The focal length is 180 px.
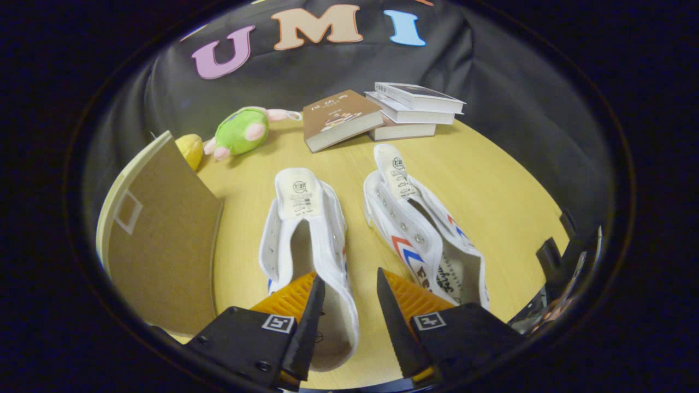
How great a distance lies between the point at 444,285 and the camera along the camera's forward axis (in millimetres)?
149

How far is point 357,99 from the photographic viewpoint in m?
0.397

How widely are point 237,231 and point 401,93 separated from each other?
50.5 cm

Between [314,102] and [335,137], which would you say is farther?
[314,102]

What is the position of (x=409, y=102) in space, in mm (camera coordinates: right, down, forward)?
(136, -278, 350)

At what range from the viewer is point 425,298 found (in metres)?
0.091

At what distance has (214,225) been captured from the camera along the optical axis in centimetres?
22.2

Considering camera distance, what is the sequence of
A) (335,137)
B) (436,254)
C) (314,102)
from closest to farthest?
(436,254), (335,137), (314,102)

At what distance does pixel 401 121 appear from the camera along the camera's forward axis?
14.41 inches

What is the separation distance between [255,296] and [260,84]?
837mm

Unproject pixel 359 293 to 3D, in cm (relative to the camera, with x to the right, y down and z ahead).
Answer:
(0.7, 11.5, 17.5)

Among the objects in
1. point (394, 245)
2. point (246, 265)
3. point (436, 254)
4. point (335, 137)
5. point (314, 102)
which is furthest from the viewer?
point (314, 102)

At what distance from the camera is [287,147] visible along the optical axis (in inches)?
15.24

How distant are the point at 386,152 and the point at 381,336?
0.761ft

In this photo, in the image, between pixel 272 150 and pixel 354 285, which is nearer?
pixel 354 285

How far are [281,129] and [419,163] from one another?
40.8 cm

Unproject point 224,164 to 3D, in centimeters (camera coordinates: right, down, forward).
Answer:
(-32.4, -11.2, 35.5)

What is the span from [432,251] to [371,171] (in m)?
0.214

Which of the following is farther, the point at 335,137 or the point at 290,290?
the point at 335,137

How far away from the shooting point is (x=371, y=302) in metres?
0.168

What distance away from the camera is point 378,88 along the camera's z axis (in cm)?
49.9

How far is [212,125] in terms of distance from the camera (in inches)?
22.42

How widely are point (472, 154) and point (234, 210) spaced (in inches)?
20.72
